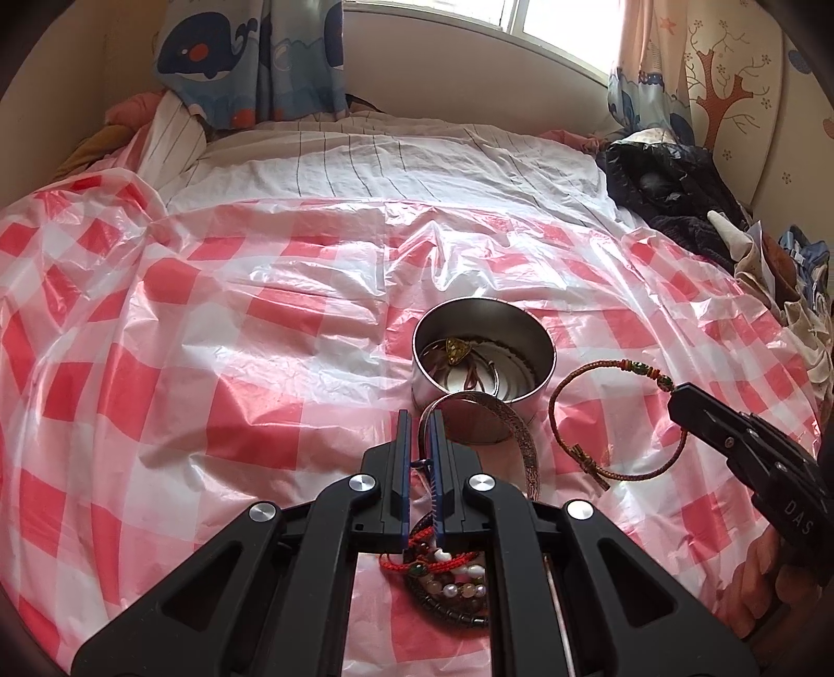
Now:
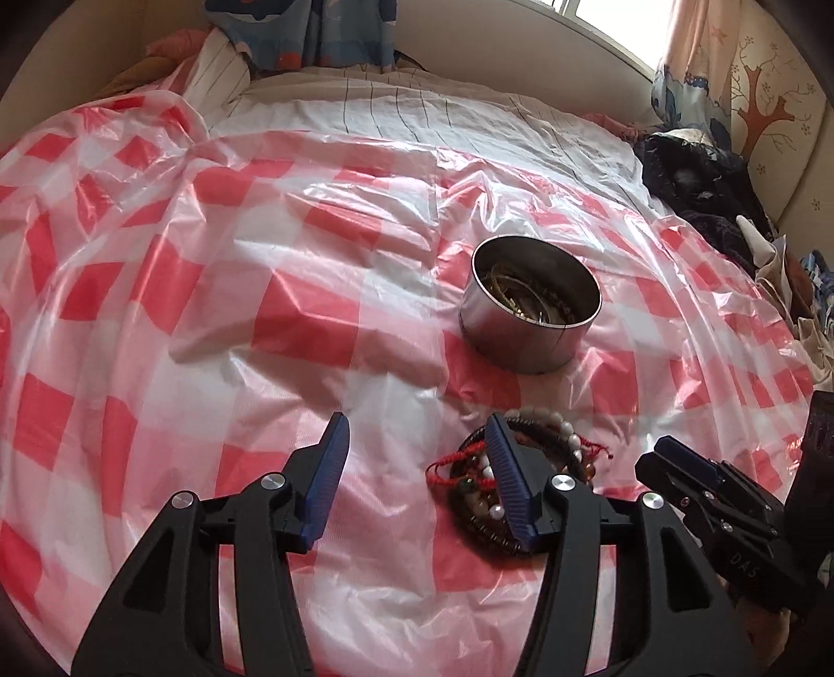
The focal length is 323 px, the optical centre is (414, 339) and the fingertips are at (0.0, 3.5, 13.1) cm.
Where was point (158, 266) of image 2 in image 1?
[118, 376]
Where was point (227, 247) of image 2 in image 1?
[177, 351]
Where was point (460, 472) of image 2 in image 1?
[412, 557]
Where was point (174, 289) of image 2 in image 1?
[136, 396]
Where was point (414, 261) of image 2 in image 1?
[360, 339]
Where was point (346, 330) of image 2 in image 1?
[289, 434]
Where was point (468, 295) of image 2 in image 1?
[412, 373]
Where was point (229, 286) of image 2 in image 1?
[182, 393]
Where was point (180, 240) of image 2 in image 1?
[136, 346]
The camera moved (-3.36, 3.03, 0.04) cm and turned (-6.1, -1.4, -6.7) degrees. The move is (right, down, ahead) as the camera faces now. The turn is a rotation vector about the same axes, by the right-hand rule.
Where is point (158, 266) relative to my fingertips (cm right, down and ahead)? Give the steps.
In image 1: (118, 376)
Lens distortion: too large to triangulate
Estimated depth ≈ 14.8 cm
Right of the camera ≈ -15.7 cm
Down from the camera ≈ -4.5 cm
Offset = (right, down, depth) − fingertips = (-15.7, -4.5, 14.8) − (0.0, 3.5, 13.1) = (-15.7, -8.0, 1.7) cm
Between the fingers? no
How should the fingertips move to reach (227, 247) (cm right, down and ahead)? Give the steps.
In image 1: (177, 351)
Lens distortion: too large to triangulate
Estimated depth ≈ 17.7 cm
Right of the camera ≈ -12.1 cm
Down from the camera ≈ -6.0 cm
Offset = (right, down, depth) − fingertips = (-12.1, -6.0, 17.7) − (0.0, 3.5, 13.1) = (-12.1, -9.5, 4.6) cm
Between the fingers? no
